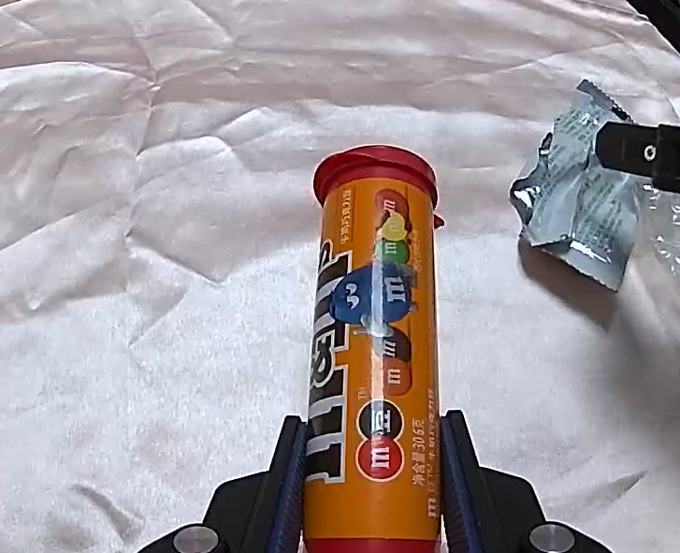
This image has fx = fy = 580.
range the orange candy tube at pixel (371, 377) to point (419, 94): 7.8 in
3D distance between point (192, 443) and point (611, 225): 7.0 in
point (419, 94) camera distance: 10.7 in
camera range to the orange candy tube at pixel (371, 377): 4.3 in
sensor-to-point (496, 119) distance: 10.6 in
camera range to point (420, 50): 11.6 in
